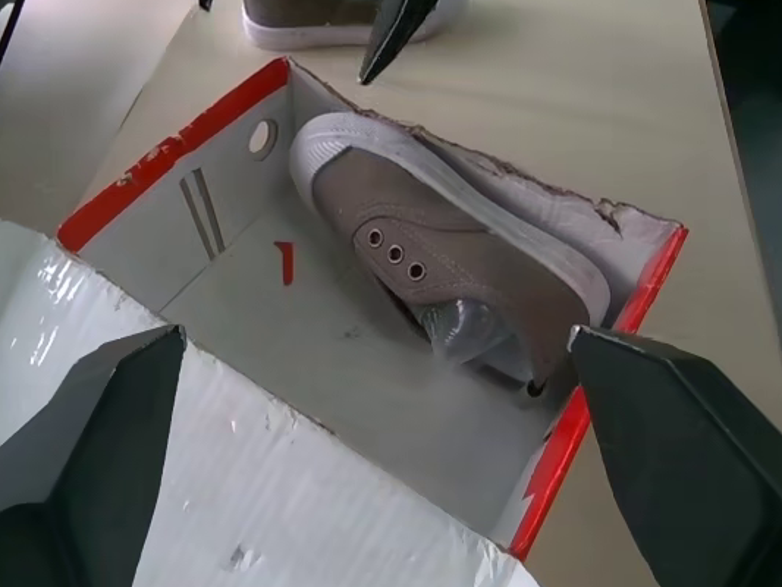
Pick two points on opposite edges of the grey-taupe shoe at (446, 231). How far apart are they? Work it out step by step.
Real size: about 5.8 cm
Edge pixels: (400, 298), (475, 190)
Size in pixels = sqrt((475 - 400)^2 + (298 - 190)^2) = 131 px
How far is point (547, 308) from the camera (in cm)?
22.3
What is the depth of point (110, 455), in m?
0.07
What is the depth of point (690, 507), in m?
0.07
